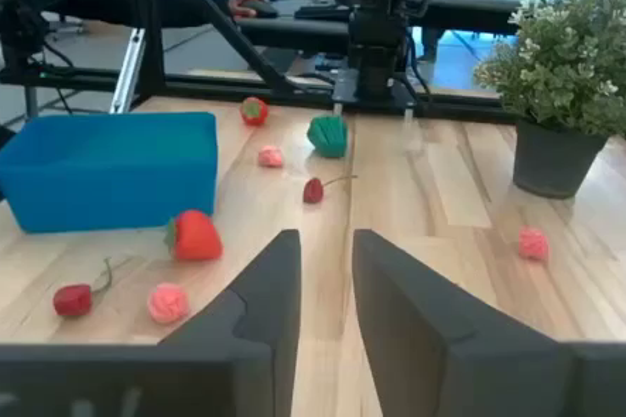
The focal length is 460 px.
**If only a small saucer is free to put one down on, which would fit on it less easily, the strawberry at pixel (194,236) or the tupperware at pixel (109,166)?**
the tupperware

**At the same range, which of the strawberry at pixel (194,236) or the tupperware at pixel (109,166) would return more points to a depth camera?**
the tupperware

